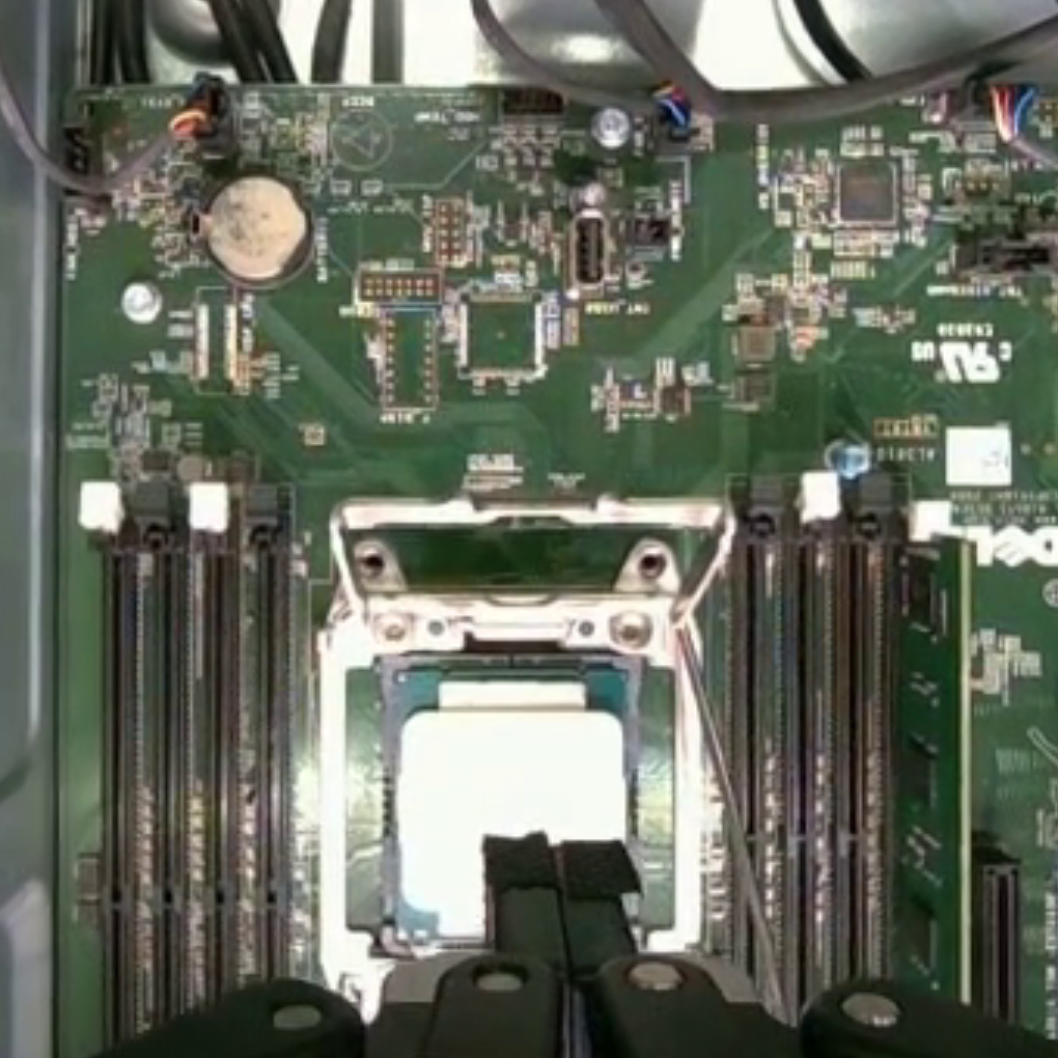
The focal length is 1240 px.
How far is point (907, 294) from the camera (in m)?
0.248
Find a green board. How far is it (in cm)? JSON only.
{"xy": [885, 284], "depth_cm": 24.8}
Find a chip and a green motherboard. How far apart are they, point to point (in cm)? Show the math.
Chip: pixel (863, 175), depth ≈ 24.8 cm
Green motherboard: pixel (931, 362), depth ≈ 24.8 cm
Gap in the image plane ≈ 4.0 cm
Depth gap = 24.8 − 24.8 = 0.0 cm
Straight-line distance = √(gap in the image plane² + depth gap²) = √(4.0² + 0.0²) = 4.0 cm
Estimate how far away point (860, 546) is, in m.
0.240
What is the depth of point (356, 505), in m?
0.244
